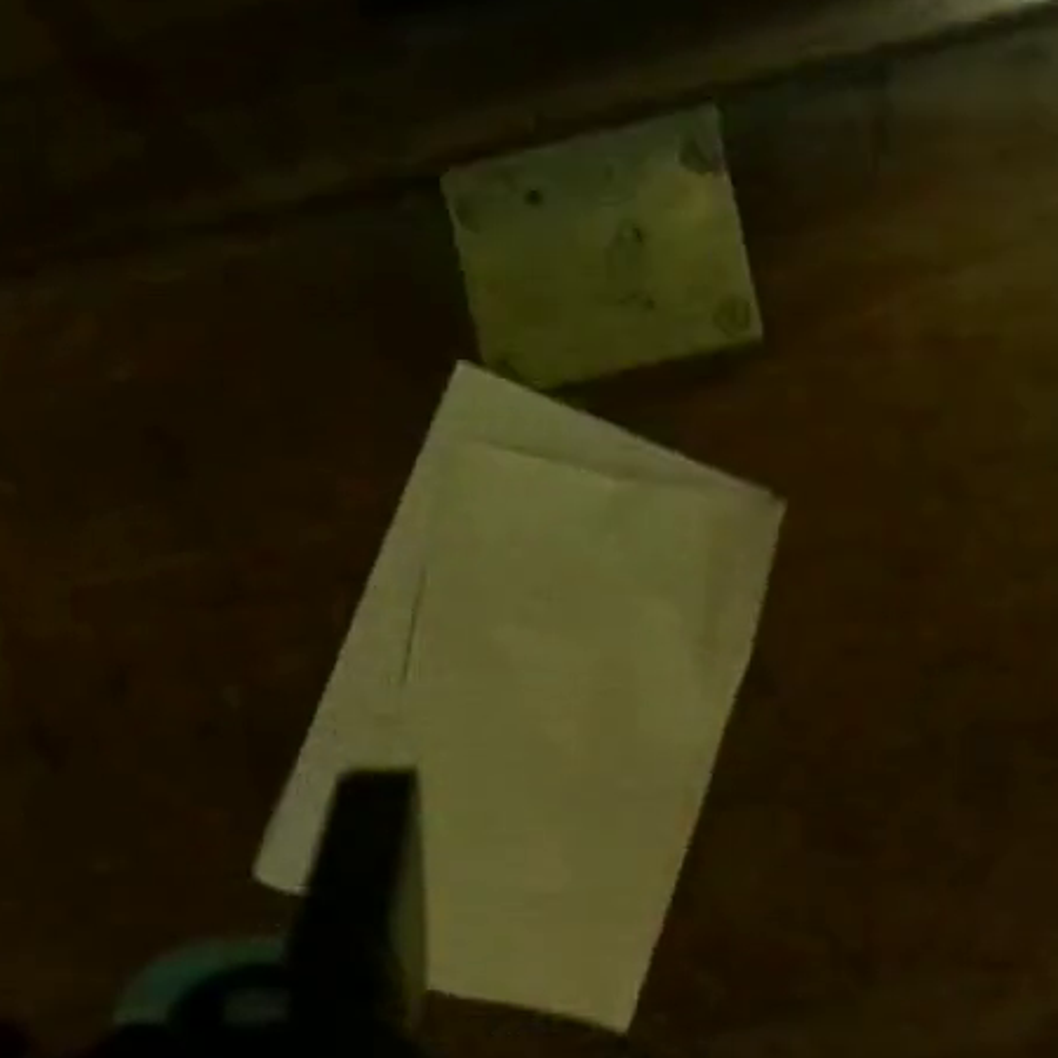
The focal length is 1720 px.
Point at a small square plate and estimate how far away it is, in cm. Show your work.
Pixel: (610, 266)
Edges: (464, 283), (741, 221)
Size in the image = √((741 − 464)² + (283 − 221)²) = 284 px
Real size ≈ 7.6 cm
Distance = focal length × real size ÷ size in the image = 1720 × 7.6 ÷ 284 = 46.0 cm
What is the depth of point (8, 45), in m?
1.162
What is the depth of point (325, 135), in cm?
115.7
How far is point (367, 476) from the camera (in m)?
0.492
